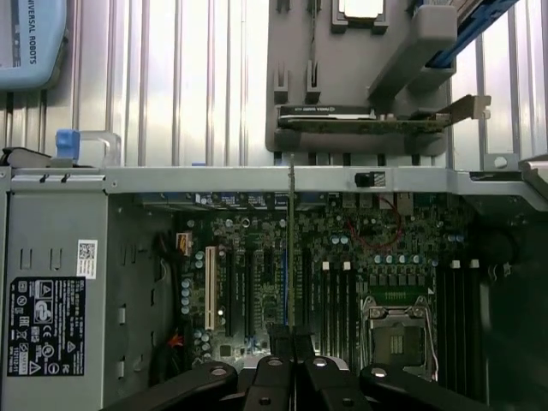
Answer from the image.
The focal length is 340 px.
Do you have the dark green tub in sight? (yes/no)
No.
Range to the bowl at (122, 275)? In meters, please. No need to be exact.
Not in view.
